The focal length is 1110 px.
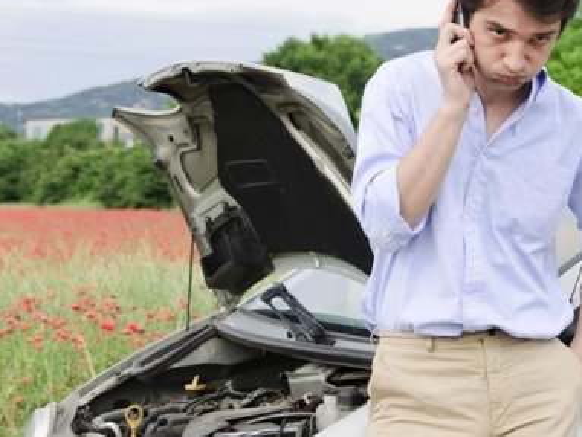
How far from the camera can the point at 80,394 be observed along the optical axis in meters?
3.78

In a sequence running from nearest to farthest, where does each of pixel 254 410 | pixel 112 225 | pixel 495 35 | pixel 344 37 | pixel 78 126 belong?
pixel 495 35, pixel 254 410, pixel 112 225, pixel 78 126, pixel 344 37

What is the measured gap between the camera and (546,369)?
2.31 m

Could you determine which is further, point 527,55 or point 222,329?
point 222,329

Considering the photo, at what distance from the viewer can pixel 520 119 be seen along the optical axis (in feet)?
7.51

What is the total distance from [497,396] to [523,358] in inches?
3.9

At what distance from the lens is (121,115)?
3.53m

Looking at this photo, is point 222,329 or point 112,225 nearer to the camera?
point 222,329

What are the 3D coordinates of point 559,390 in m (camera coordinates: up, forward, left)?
(-0.36, 2.31, -0.57)

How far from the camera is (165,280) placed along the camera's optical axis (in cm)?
842

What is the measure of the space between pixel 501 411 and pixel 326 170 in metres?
1.06

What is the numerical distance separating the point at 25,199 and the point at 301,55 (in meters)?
29.2

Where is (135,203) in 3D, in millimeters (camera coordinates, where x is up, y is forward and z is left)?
(326, 24935, 3458)

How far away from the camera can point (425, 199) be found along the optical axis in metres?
2.11

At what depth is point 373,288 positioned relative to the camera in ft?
7.81

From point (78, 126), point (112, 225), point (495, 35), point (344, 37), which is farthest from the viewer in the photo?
point (344, 37)

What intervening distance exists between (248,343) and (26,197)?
2028 centimetres

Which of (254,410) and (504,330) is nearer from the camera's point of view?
(504,330)

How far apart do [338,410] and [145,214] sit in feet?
40.7

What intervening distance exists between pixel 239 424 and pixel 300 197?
27.8 inches

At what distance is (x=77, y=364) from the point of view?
6.49 metres

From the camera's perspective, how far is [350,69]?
50390 mm

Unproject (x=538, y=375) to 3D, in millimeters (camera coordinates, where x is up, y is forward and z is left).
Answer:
(-327, 2291, -516)
